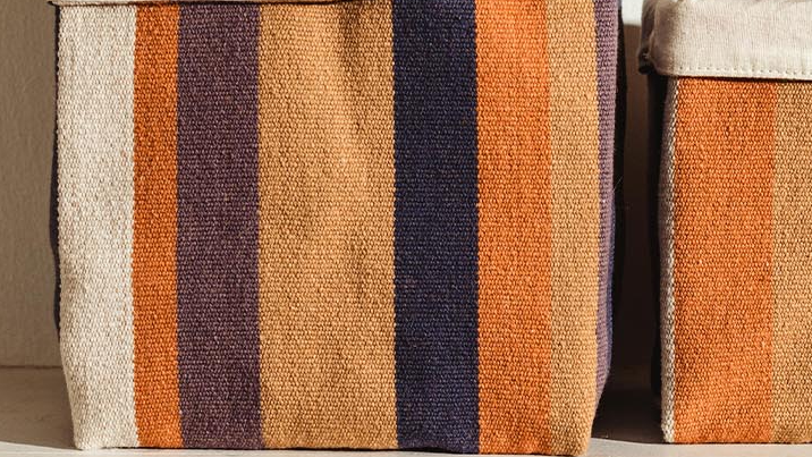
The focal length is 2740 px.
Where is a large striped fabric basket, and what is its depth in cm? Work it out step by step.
Pixel: (338, 175)
Edge pixels: (60, 208), (615, 137)
Span in pixels = sqrt((615 - 60)^2 + (208 - 137)^2) = 560 px
True span: about 19.2 cm
Depth = focal length * true span / span in pixels = 2740 * 19.2 / 560 = 93.9 cm
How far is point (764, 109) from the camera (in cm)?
95.6
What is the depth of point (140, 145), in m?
0.943
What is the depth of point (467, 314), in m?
0.939
